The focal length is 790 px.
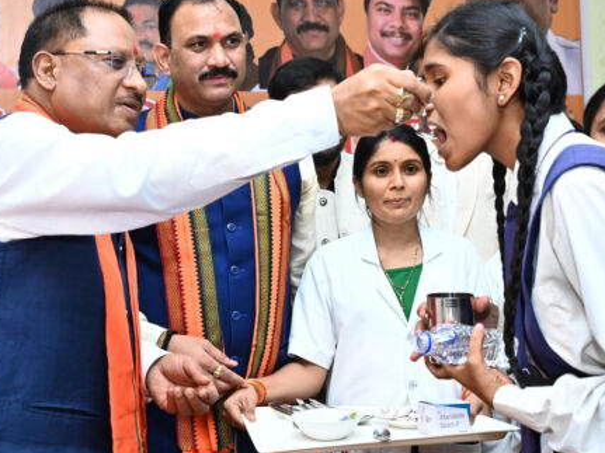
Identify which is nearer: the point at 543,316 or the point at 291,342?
the point at 543,316

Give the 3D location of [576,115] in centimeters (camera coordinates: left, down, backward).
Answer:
(-157, -64, -450)

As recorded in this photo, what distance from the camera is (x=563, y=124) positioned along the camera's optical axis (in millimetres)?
1656

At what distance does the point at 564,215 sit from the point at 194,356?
1.14 metres

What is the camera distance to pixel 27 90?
188 centimetres

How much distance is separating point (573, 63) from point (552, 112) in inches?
123

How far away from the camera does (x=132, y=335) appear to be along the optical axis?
1.77m

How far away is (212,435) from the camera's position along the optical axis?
2.24 meters

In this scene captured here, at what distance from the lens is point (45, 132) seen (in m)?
1.50

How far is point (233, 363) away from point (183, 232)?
1.42ft

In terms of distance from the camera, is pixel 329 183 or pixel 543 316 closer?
pixel 543 316

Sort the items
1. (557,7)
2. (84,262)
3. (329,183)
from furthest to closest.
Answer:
(557,7)
(329,183)
(84,262)

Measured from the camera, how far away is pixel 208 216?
2.40 meters

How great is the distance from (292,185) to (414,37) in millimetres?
2089

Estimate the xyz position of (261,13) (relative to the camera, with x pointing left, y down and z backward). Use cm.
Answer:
(21, -111, -407)

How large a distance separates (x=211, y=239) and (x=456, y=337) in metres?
0.93

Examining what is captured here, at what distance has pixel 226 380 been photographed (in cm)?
218

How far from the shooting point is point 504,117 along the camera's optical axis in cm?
178

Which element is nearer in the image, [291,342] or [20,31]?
[291,342]

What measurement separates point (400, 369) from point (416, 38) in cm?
231

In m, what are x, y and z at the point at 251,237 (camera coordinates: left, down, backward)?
(0.15, 0.03, -2.40)

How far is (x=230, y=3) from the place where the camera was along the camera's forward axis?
2.76 m

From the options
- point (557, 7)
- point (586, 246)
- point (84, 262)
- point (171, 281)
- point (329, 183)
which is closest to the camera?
point (586, 246)
